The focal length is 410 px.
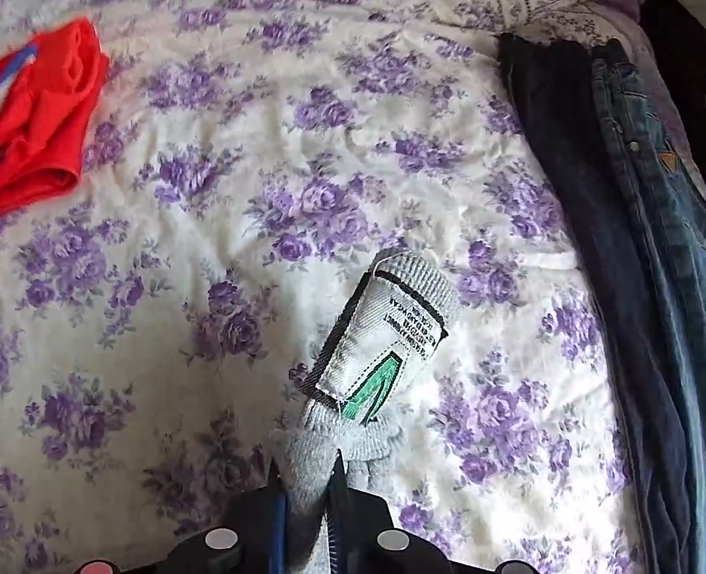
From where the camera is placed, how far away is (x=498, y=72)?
341 mm

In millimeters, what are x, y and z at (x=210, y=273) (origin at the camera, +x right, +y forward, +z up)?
(-77, 212, 9)

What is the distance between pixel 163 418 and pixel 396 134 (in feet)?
0.766

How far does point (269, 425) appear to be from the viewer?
188 mm

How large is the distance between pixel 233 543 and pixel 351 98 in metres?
0.286

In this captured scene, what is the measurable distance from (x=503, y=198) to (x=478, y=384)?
0.133 metres

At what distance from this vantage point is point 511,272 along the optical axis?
9.70 inches

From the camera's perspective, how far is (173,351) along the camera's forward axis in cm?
19.2

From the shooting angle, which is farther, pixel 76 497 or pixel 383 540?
pixel 76 497

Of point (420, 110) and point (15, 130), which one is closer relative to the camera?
point (15, 130)

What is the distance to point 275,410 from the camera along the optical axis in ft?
0.628

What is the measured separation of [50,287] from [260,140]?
0.522ft

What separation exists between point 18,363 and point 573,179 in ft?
1.330

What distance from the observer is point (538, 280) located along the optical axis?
9.74 inches

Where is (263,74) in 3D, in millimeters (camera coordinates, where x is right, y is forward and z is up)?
(-62, 275, 164)

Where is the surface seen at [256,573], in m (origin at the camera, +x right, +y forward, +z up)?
(-0.018, 0.062, -0.054)

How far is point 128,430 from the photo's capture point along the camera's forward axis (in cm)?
17.1

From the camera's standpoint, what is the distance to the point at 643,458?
0.210 meters

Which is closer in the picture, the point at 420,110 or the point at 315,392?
the point at 315,392

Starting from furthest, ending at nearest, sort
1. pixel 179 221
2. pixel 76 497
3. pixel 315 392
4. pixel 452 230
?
pixel 452 230 > pixel 179 221 > pixel 76 497 > pixel 315 392

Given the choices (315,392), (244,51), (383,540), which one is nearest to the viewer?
(383,540)

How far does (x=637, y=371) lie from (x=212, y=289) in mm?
283

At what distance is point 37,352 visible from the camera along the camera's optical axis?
174 millimetres
